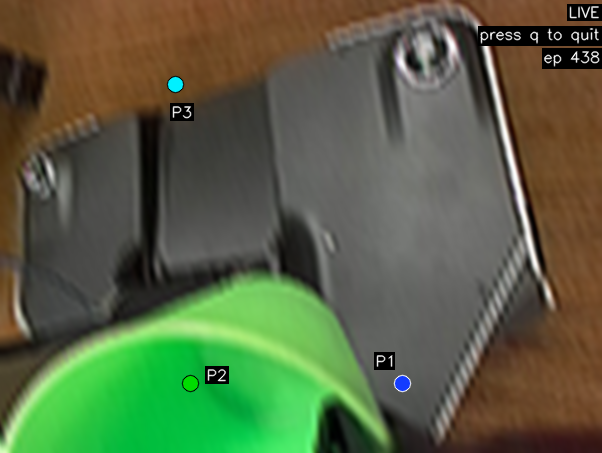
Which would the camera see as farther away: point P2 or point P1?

point P1

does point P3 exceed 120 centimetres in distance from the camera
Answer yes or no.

no

